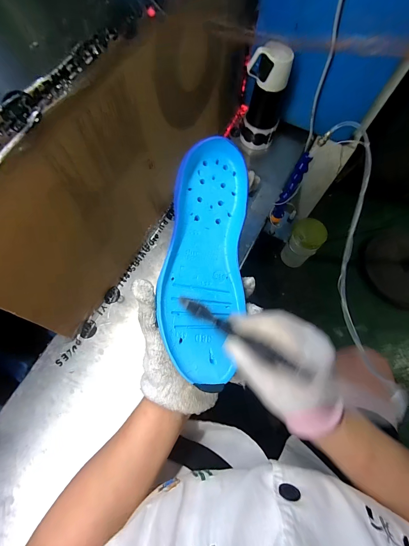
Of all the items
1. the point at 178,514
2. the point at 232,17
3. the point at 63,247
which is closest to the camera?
the point at 178,514

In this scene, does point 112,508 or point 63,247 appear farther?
point 63,247

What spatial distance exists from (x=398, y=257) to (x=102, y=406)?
51.30 inches

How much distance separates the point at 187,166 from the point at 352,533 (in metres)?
0.351

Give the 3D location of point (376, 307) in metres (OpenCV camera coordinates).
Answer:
(0.824, 0.164, 1.300)

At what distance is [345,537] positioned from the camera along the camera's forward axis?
0.647 feet

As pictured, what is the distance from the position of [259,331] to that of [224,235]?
0.399 ft

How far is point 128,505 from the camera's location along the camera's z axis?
264 mm

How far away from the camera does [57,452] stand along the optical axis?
435mm

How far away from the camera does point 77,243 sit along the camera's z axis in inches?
15.46

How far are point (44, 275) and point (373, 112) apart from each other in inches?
28.44

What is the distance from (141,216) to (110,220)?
0.271ft

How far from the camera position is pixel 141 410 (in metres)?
0.297

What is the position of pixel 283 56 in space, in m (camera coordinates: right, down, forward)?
(0.148, -0.403, 0.507)

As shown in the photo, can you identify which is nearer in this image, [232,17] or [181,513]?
[181,513]

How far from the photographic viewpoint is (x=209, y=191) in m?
0.311

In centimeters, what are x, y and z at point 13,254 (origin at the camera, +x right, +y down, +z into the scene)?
(-22.5, -2.2, 32.0)

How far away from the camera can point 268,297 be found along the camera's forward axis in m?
1.220

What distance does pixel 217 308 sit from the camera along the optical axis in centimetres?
30.2

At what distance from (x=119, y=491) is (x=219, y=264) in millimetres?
247

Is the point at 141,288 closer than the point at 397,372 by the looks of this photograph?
Yes

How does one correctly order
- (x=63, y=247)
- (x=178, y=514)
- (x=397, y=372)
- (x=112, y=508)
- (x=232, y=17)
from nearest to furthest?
(x=178, y=514)
(x=112, y=508)
(x=63, y=247)
(x=232, y=17)
(x=397, y=372)

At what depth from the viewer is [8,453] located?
1.389 ft
